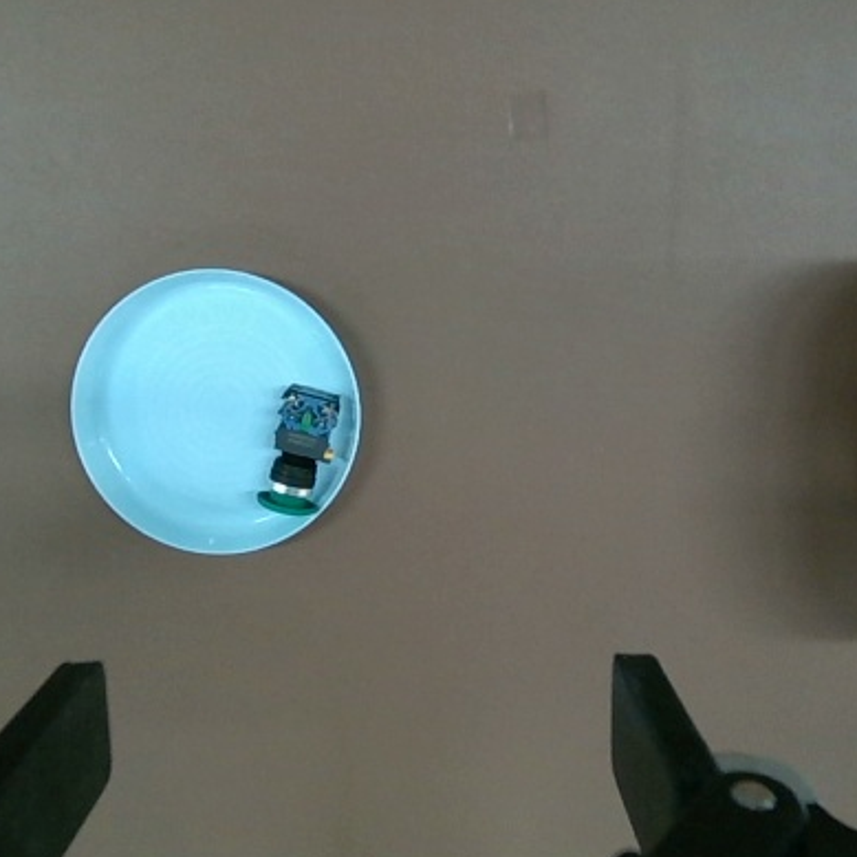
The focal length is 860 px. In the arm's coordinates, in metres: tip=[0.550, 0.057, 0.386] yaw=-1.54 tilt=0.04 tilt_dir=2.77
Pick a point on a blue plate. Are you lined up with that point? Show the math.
Blue plate: pixel (183, 373)
Where the gripper would land: (414, 367)
Error right in the image ~ -0.151 m
Error up in the image ~ 0.000 m
Image right, in the arm's axes = (cos(yaw), sin(yaw)) = (cos(-1.54), sin(-1.54)) = (0.031, -1.000)
Image up, in the arm's axes = (-sin(yaw), cos(yaw)) = (1.000, 0.031)
Move = error right * image right + error up * image up = -0.151 * (0.031, -1.000) + 0.000 * (1.000, 0.031) = (-0.005, 0.151) m
New position = tip + move = (0.550, 0.057) + (-0.005, 0.151) = (0.545, 0.208) m
Length of the move = sqrt((-0.005)**2 + 0.151**2) = 0.151 m
Lined up (within 0.02 m)? 0.151 >= 0.02, so no
